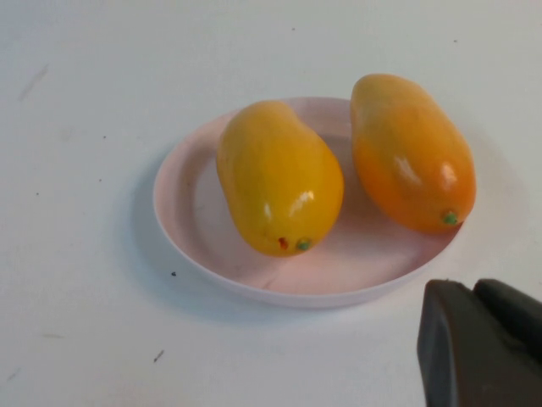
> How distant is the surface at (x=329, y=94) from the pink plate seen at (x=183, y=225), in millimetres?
182 millimetres
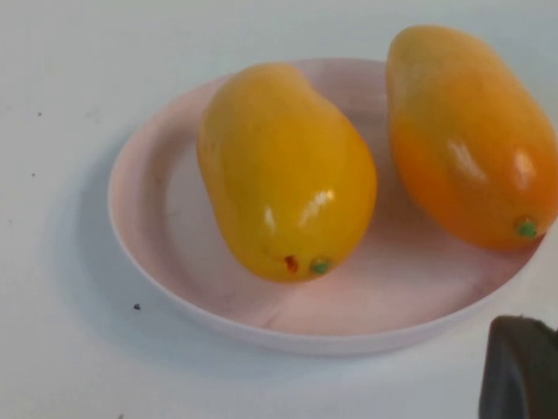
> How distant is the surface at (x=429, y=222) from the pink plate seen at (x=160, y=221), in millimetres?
114 millimetres
